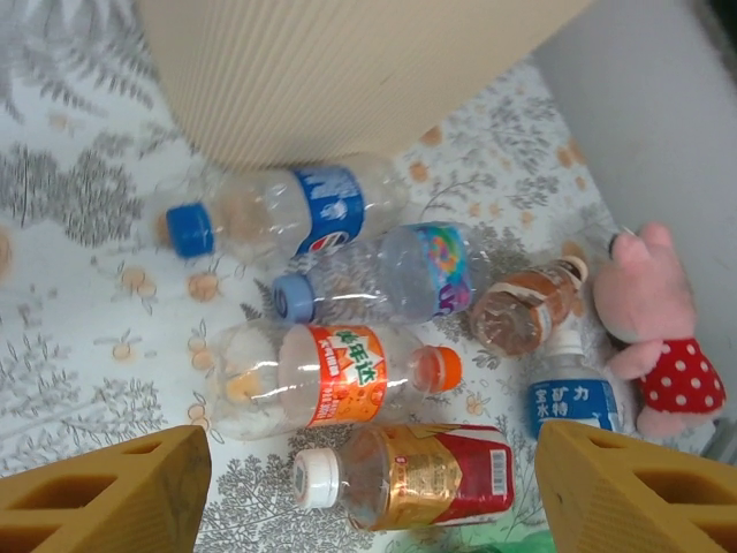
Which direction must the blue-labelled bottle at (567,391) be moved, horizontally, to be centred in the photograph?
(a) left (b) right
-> (a)
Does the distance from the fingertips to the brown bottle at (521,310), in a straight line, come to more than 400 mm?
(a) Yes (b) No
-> (b)
